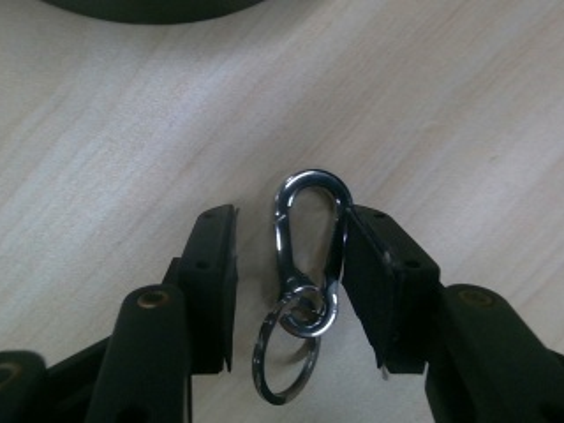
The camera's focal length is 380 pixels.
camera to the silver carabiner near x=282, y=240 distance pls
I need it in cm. 11 centimetres.
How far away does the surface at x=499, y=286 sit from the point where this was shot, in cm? 13 centimetres.
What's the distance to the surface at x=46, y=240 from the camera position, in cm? 10 centimetres.
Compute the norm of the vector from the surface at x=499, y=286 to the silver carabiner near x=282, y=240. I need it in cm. 8 centimetres.
